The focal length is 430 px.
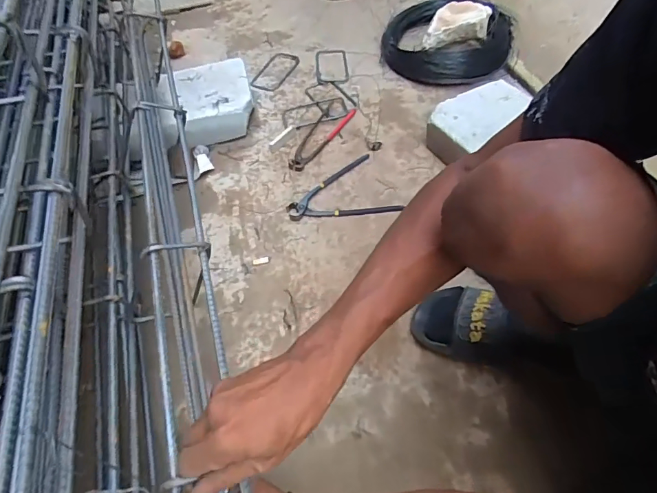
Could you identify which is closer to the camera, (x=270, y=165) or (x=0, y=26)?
(x=0, y=26)

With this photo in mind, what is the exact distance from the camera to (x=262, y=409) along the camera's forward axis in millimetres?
318

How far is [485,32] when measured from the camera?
1019 mm

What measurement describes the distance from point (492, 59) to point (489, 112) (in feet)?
0.83

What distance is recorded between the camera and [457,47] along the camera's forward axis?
1.04 m

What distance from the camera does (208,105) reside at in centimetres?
88.2

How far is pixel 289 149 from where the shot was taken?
0.91 meters

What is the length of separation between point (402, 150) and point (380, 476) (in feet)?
1.93

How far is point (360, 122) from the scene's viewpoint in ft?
3.06

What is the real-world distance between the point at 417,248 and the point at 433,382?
0.32m

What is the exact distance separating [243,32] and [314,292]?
868mm

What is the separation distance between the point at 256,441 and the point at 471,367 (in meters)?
0.40

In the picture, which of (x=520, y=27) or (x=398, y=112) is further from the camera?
(x=520, y=27)

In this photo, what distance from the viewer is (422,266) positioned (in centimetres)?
37.1

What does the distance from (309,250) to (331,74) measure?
0.53 meters

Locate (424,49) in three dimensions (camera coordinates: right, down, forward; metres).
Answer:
(0.220, -0.454, 0.982)

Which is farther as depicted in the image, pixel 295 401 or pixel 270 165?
pixel 270 165

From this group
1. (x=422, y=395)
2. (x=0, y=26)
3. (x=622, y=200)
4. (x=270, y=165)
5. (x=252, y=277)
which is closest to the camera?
(x=622, y=200)

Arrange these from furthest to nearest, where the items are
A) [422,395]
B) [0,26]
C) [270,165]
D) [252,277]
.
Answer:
[270,165], [252,277], [422,395], [0,26]

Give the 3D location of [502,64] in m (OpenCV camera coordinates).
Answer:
(0.399, -0.418, 0.980)

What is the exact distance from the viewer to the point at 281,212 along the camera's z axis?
2.664 ft

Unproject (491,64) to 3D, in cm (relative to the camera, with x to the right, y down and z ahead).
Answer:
(37.3, -41.8, 97.9)

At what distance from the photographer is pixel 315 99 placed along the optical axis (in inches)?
38.98
